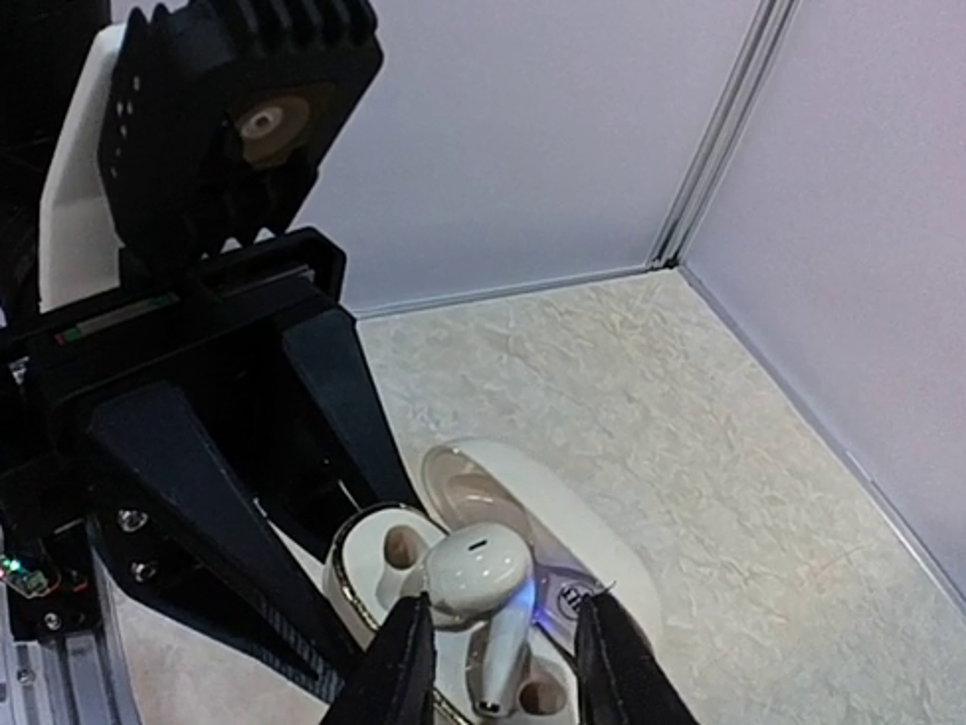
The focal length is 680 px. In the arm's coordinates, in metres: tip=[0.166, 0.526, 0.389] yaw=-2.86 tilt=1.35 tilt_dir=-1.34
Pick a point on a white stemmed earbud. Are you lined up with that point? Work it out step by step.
White stemmed earbud: at (478, 575)
Where the gripper would land if lowered straight down: (504, 624)
Gap right in the picture ≈ -0.005 m
Gap up in the picture ≈ 0.006 m
Picture right, in the arm's axes = (cos(yaw), sin(yaw)) = (cos(-2.86), sin(-2.86)) = (-0.961, -0.278)
Picture up, in the arm's axes = (-sin(yaw), cos(yaw)) = (0.278, -0.961)
Move = gap right * picture right + gap up * picture up = -0.005 * (-0.961, -0.278) + 0.006 * (0.278, -0.961) = (0.006, -0.004) m
Target = tip + move = (0.166, 0.526) + (0.006, -0.004) = (0.172, 0.522) m
Length of the move = sqrt(0.006^2 + (-0.004)^2) = 0.007 m
Lined up (within 0.02 m)? 0.007 < 0.02, so yes
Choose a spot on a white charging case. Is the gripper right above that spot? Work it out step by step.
White charging case: at (478, 478)
Where the gripper would land if lowered straight down: (504, 624)
Gap right in the picture ≈ -0.004 m
Gap up in the picture ≈ 0.026 m
Picture right, in the arm's axes = (cos(yaw), sin(yaw)) = (cos(-2.86), sin(-2.86)) = (-0.961, -0.278)
Picture up, in the arm's axes = (-sin(yaw), cos(yaw)) = (0.278, -0.961)
Move = gap right * picture right + gap up * picture up = -0.004 * (-0.961, -0.278) + 0.026 * (0.278, -0.961) = (0.011, -0.024) m
Target = tip + move = (0.166, 0.526) + (0.011, -0.024) = (0.177, 0.502) m
Length of the move = sqrt(0.011^2 + (-0.024)^2) = 0.026 m
Lined up (within 0.02 m)? 0.026 >= 0.02, so no
